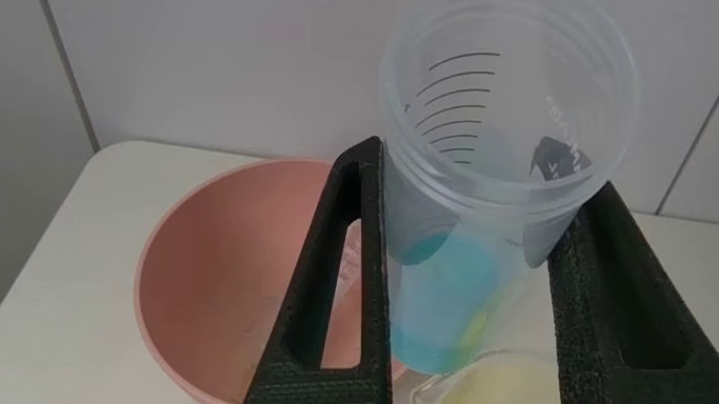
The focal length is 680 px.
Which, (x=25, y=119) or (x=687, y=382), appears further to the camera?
(x=25, y=119)

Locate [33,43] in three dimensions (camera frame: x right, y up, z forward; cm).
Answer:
(-20.1, 9.8, 42.9)

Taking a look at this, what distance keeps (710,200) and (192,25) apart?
1.152 feet

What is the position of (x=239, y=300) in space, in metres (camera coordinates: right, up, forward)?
(-0.067, -0.056, 0.393)

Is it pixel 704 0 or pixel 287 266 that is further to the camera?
pixel 287 266

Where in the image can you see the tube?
[437, 302]

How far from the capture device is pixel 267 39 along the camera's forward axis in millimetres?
399

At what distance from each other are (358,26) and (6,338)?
0.268 meters

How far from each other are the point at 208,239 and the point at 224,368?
7.0 centimetres

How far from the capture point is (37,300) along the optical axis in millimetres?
416

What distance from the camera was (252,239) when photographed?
39.8 centimetres

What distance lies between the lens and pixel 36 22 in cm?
41.5

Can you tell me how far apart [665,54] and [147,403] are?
1.121 feet

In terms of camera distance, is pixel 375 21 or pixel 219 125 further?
pixel 219 125

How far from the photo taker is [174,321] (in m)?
0.353

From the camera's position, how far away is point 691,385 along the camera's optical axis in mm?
73

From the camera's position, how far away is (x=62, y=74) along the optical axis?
447 millimetres

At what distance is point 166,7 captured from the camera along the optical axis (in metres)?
0.393
